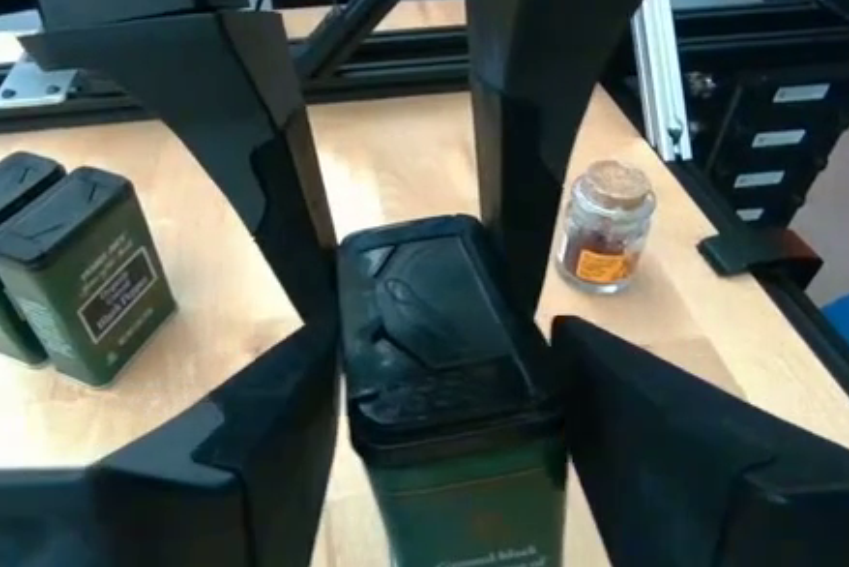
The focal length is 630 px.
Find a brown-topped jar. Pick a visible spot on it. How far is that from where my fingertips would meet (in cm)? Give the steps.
Where the fingertips would meet: at (442, 354), depth ≈ 11.0 cm
Brown-topped jar: at (608, 229), depth ≈ 29.5 cm
Forward = object depth - fingertip depth = 29.5 - 11.0 = 18.5 cm
Right of the fingertips ≈ 9.6 cm
Down from the fingertips ≈ -2.6 cm
Total distance = sqrt(forward^2 + right^2 + down^2) = sqrt(18.5^2 + 9.6^2 + (-2.6)^2) = 21.0 cm
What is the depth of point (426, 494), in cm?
8.5
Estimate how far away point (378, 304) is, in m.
0.102
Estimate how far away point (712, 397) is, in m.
0.074
